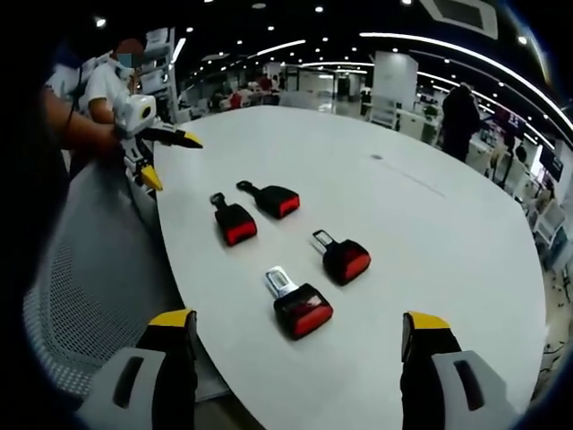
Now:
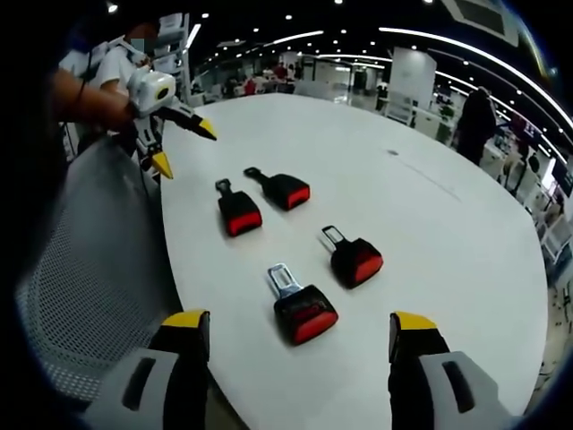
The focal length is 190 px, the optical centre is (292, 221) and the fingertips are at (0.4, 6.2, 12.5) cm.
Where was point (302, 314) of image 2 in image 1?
[300, 310]
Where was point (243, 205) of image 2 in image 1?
[239, 216]
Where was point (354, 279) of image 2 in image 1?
[345, 276]
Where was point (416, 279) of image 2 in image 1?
[405, 274]
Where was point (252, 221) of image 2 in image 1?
[248, 231]
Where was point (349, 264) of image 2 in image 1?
[339, 263]
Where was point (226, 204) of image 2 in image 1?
[222, 217]
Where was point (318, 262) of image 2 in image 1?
[311, 263]
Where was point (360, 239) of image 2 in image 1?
[348, 240]
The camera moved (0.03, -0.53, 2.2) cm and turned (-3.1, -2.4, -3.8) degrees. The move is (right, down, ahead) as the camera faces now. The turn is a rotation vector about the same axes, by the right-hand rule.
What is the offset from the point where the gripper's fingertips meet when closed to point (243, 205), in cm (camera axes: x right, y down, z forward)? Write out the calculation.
Same point in image 1: (239, 216)
Lens distortion: small
Corrected for the turn = (239, 216) rotated by (3.1, 2.4, 3.8) degrees = (248, 203)
Parallax in x = 248 - 243 = 5 px, too small to triangulate
Estimated depth ≈ 26.3 cm
Right of the camera = (x - centre x) × depth / focal length = (243 - 292) × 26.3 / 190 = -6.8 cm
Down from the camera = (y - centre y) × depth / focal length = (205 - 221) × 26.3 / 190 = -2.2 cm
Offset = (right, down, depth) - fingertips = (-6.8, -2.2, 26.3) - (0.4, 6.2, 12.5) = (-7.2, -8.4, 13.8) cm
Between the fingers? no
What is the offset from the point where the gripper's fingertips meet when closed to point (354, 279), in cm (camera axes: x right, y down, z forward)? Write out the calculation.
Same point in image 1: (345, 276)
Lens distortion: small
Corrected for the turn = (345, 276) rotated by (3.1, 2.4, 3.8) degrees = (349, 269)
Parallax in y = 269 - 279 = -10 px
Pixels from centre = 269 - 221 = 48 px
Depth = (focal length × move down - pixels from centre × move ahead) / parallax = (190 × (-0.53) - 48 × 2.2) / (-10) = (-100.7 - 105.6) / (-10) = -206.3 / (-10) = 20.6 cm
Right of the camera ≈ 7.3 cm
Down from the camera ≈ 6.7 cm
Offset = (right, down, depth) - fingertips = (7.3, 6.7, 20.6) - (0.4, 6.2, 12.5) = (6.9, 0.5, 8.1) cm
Between the fingers? no
